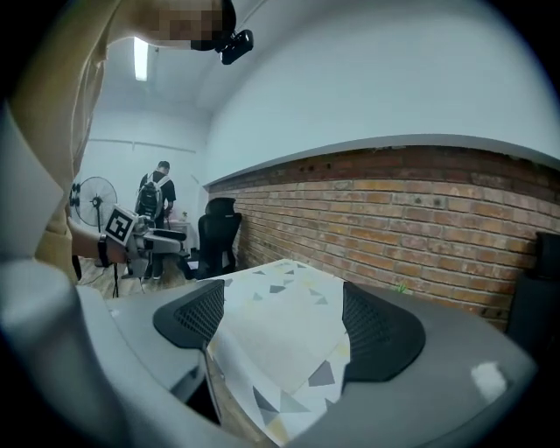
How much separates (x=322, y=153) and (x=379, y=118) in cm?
33.1

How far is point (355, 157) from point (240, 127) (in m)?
1.256

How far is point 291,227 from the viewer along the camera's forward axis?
903mm

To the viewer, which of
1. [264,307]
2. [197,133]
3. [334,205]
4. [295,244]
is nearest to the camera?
[264,307]

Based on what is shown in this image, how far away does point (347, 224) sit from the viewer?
2.061 feet

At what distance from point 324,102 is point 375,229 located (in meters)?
0.696

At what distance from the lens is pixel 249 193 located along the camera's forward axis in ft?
4.309

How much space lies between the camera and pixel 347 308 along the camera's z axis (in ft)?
0.264

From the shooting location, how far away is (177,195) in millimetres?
2146

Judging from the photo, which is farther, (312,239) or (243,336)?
(312,239)

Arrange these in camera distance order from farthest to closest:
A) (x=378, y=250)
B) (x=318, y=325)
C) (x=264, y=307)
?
1. (x=378, y=250)
2. (x=264, y=307)
3. (x=318, y=325)

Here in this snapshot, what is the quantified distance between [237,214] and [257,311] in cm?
103.3

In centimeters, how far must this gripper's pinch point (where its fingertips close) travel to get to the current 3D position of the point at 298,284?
56.6

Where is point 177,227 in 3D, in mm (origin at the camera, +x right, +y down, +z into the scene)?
(-1892, 148, 2026)

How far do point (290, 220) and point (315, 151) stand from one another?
467mm

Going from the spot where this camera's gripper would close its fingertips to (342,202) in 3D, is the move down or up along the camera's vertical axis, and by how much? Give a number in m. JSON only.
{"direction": "up", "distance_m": 0.139}

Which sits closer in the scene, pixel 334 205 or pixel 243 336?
pixel 243 336

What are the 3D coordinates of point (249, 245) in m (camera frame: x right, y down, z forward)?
(-0.320, 0.271, 1.307)

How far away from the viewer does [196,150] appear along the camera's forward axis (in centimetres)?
227.0

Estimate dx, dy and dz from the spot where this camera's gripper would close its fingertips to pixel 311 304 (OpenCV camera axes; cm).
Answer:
(12.8, 28.4, 34.7)

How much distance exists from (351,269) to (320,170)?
57.8 cm

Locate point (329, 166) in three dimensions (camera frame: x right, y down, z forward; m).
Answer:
(0.275, -0.298, 0.695)

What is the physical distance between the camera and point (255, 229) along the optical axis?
4.014 feet

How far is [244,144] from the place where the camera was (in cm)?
113.4

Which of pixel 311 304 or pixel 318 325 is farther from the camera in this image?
pixel 311 304

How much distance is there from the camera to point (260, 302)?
45.2cm

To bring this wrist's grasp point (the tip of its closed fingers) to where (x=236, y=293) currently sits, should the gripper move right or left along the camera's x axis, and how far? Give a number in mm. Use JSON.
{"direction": "left", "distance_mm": 177}
